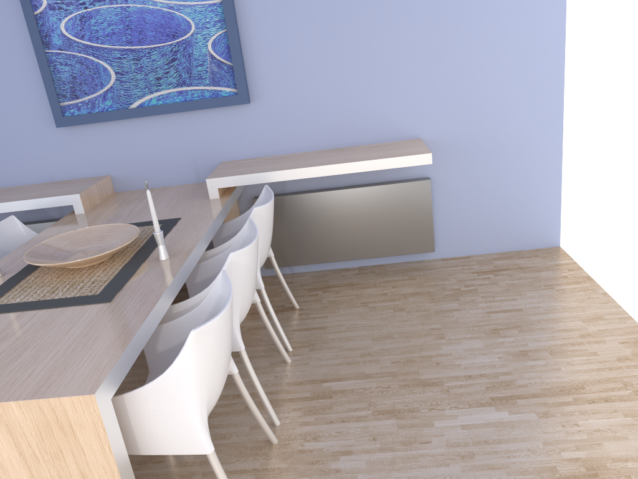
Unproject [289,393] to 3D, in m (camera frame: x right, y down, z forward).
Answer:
(-0.14, 0.71, 2.57)

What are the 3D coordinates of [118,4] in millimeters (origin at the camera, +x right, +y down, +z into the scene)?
(-1177, -1383, 3248)

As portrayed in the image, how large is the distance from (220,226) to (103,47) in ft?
4.32

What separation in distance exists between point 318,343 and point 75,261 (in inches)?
51.2

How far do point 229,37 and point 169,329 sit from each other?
1.95 m

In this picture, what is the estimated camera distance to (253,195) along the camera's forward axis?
3.70 metres

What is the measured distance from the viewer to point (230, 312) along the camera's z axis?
5.89 ft

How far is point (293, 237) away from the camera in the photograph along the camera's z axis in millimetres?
3707

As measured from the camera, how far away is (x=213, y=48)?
331 centimetres

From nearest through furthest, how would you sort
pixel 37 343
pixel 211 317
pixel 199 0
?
pixel 37 343 → pixel 211 317 → pixel 199 0

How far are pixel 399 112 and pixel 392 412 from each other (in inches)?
75.0

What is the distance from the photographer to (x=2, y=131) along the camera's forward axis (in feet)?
11.8

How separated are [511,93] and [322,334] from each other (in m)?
1.87

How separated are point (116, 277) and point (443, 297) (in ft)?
6.14

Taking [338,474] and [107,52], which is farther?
[107,52]

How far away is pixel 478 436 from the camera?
215cm

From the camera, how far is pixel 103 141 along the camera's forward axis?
142 inches

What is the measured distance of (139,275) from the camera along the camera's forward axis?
2.24 meters

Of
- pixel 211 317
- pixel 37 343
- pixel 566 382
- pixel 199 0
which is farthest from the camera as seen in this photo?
pixel 199 0

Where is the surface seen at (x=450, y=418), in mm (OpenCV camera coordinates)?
(539, 734, 2271)

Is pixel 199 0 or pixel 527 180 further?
pixel 527 180

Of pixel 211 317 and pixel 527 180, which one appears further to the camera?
pixel 527 180

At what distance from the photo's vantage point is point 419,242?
368 cm
